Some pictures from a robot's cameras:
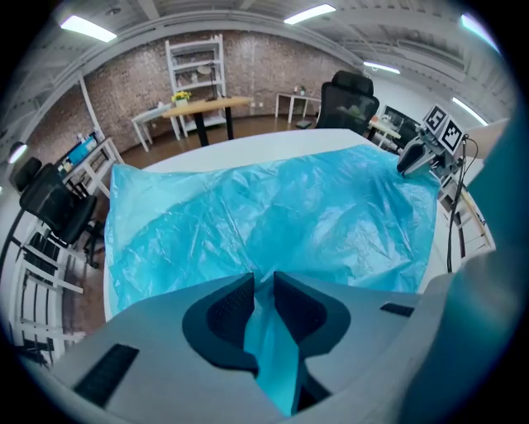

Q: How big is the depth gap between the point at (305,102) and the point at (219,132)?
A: 0.84 m
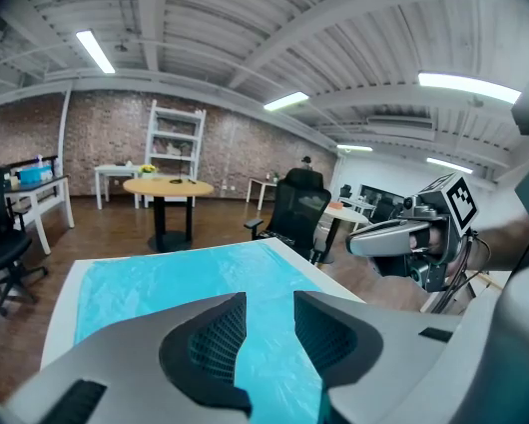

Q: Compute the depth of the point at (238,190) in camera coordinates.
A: 4.30 m
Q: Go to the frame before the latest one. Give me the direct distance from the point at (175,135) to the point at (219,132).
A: 1.14 m
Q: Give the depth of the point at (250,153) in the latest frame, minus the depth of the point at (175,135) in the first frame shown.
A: 1.75 m
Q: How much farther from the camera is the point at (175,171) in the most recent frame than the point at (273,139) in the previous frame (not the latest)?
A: 2.91 m
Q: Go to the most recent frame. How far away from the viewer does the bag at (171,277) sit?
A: 0.36 m
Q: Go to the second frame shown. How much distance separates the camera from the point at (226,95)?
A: 2.97 m
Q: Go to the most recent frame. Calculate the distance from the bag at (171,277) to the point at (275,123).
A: 4.82 m
